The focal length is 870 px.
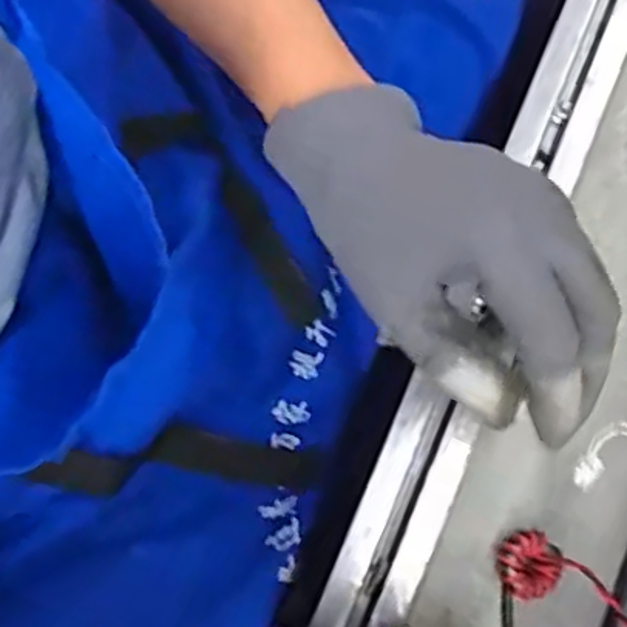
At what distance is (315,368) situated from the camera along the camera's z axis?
550 millimetres

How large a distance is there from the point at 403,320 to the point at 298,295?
0.25 meters

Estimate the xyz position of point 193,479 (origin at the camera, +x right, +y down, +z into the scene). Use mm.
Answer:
(-69, 97, 521)

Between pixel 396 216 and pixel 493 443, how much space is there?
0.14 metres

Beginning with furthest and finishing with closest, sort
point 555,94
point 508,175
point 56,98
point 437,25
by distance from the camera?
point 437,25
point 555,94
point 508,175
point 56,98

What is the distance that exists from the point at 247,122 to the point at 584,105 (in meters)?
0.20

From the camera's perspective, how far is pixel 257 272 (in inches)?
22.57

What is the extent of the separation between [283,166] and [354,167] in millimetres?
28

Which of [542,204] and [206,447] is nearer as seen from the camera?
[542,204]

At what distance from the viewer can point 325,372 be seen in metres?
0.55

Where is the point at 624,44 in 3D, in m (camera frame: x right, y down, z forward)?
(0.160, -0.139, 0.436)

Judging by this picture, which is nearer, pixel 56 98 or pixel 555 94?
pixel 56 98

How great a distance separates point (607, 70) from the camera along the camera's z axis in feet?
1.42

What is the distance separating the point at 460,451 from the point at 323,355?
0.382ft

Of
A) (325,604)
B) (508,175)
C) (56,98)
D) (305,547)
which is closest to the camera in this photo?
(56,98)

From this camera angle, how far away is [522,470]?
1.304 ft

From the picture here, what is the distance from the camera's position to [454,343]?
0.30 metres

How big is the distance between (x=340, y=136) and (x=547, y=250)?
8.9cm

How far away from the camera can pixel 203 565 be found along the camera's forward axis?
487 millimetres

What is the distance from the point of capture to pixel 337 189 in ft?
1.05

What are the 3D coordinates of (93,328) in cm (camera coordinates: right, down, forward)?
(-8.9, 0.6, 36.8)

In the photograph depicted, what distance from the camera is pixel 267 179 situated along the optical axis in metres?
0.53

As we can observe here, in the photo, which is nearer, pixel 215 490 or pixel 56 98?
pixel 56 98
